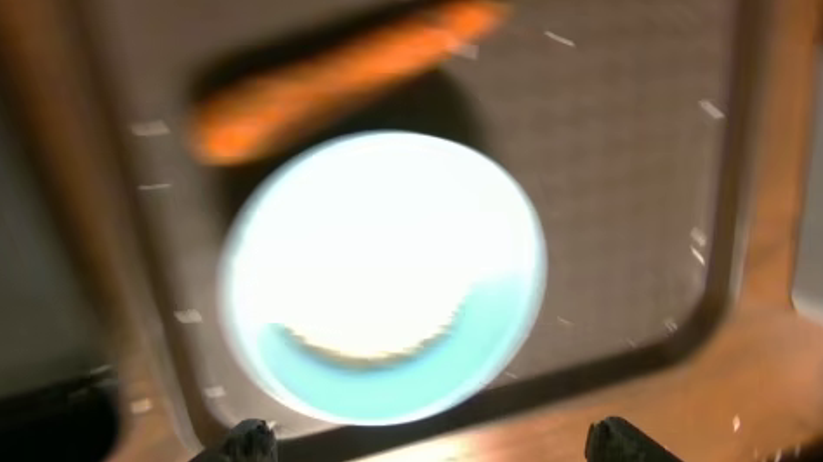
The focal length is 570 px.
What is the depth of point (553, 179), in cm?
27.3
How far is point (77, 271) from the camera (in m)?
0.222
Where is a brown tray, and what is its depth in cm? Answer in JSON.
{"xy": [599, 98], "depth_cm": 26.5}
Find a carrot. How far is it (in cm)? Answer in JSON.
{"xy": [271, 108], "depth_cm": 19.8}
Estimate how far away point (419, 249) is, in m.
0.250
